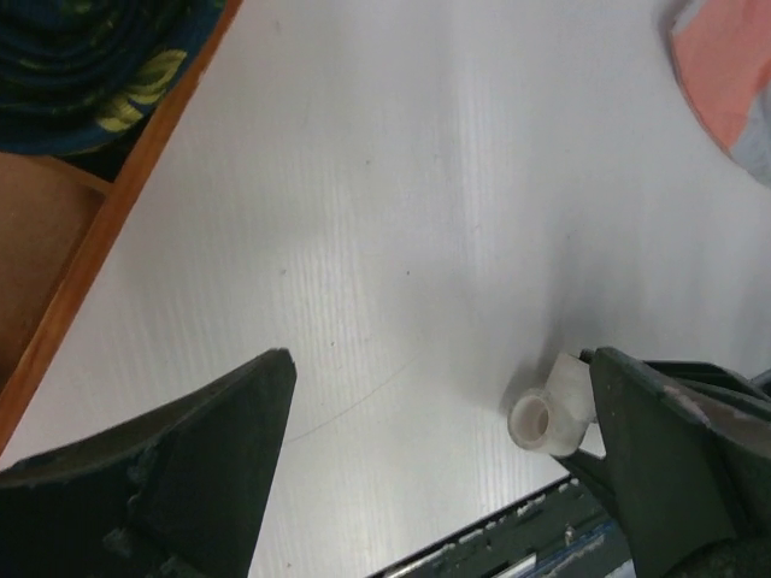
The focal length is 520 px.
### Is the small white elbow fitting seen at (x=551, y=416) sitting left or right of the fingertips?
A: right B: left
A

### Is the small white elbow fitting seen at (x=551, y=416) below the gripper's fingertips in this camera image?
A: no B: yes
B

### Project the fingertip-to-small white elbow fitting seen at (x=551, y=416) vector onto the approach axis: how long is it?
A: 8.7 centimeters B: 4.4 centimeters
B

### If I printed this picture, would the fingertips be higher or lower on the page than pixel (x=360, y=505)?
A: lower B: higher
B

